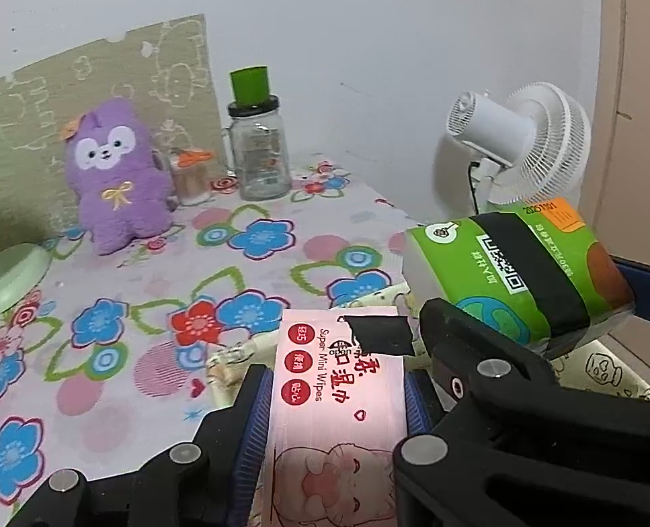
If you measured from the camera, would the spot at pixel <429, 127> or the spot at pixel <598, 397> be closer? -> The spot at pixel <598, 397>.
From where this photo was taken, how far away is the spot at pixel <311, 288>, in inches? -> About 16.2 inches.
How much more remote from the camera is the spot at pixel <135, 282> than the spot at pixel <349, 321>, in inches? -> About 12.6 inches.
